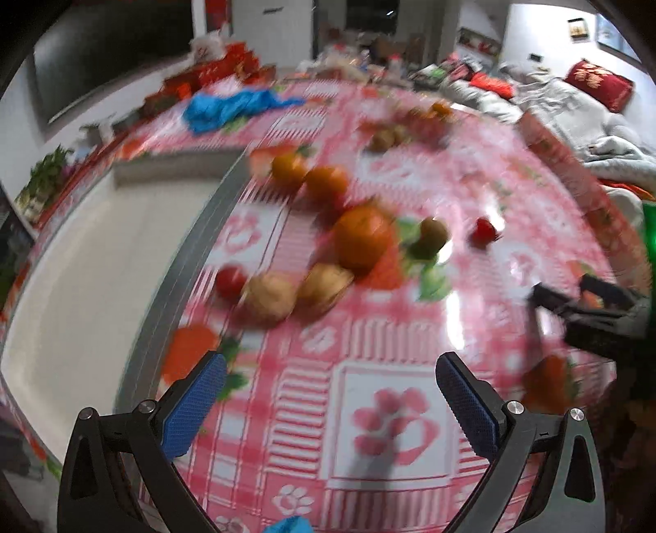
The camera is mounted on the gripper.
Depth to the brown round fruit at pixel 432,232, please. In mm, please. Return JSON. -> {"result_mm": 172}
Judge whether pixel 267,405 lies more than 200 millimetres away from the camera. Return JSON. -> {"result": false}
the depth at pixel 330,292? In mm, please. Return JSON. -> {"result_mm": 138}
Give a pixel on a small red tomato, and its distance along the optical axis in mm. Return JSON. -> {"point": [229, 279], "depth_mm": 146}
